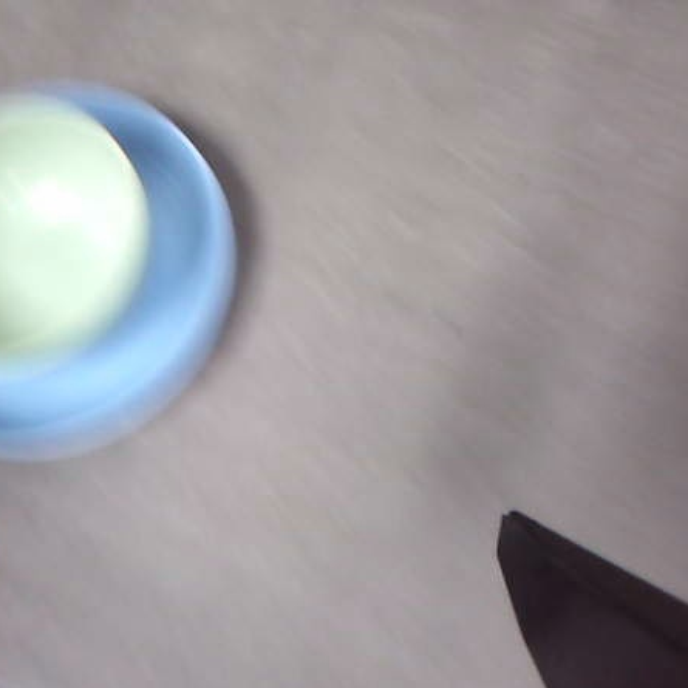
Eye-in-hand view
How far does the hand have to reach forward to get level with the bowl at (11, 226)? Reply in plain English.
In the pointing direction, the distance still to close between the jaws and the bowl at (11, 226) is 29.2 centimeters.
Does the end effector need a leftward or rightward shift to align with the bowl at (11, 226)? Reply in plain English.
Compared with the jaws, the bowl at (11, 226) is off to the left.
